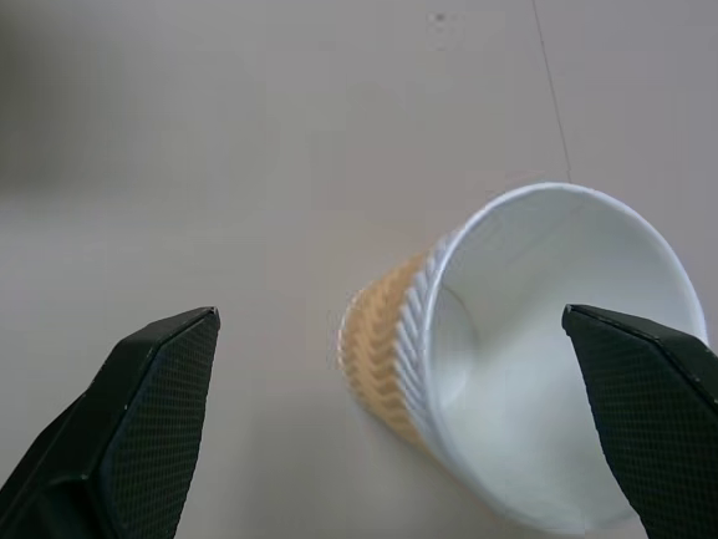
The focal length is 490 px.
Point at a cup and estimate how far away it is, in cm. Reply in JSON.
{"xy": [454, 350], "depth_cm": 18.9}
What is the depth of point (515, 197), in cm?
11.8
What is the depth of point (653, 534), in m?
0.074
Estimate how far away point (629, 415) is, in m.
0.080
